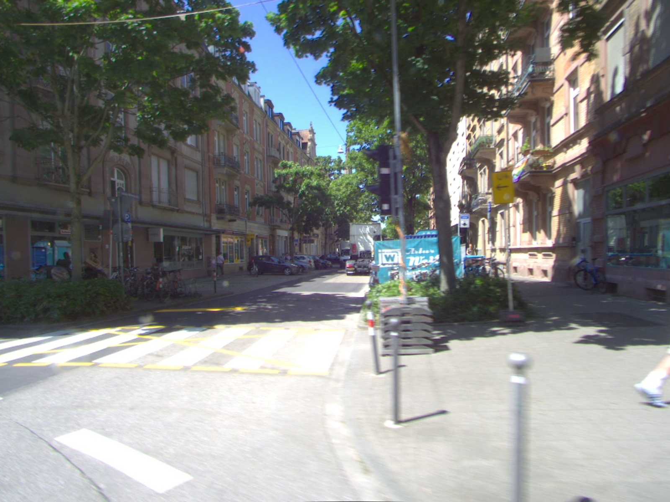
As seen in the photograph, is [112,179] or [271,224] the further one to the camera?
[271,224]

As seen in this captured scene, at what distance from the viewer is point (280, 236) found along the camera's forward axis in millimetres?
49371

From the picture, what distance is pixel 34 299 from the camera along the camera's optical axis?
10471 mm

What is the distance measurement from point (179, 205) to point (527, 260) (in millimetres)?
20688

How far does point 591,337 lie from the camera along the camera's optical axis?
20.9 ft

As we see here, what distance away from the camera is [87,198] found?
1925 centimetres

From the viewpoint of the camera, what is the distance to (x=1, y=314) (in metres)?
10.2

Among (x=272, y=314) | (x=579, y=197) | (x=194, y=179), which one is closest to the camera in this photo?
(x=272, y=314)

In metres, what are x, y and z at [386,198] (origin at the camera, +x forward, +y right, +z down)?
(6.83, 0.86, -0.83)

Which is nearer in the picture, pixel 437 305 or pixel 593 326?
pixel 593 326

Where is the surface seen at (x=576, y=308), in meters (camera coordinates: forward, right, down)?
(9.28, 5.60, 1.28)

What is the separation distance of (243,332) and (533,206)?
574 inches

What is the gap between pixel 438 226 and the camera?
33.2 ft

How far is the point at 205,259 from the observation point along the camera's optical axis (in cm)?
2982

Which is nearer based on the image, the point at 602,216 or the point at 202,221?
the point at 602,216

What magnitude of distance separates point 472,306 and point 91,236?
17.6 metres

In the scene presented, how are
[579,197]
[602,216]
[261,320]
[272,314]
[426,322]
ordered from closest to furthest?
[426,322], [261,320], [272,314], [602,216], [579,197]

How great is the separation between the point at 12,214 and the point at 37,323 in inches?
298

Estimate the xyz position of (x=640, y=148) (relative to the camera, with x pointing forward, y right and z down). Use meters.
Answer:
(9.78, 7.48, -2.41)

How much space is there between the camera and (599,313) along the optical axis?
8.43 metres

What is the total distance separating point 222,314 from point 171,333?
2172mm

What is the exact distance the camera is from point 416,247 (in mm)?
16618

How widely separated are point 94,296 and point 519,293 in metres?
12.5
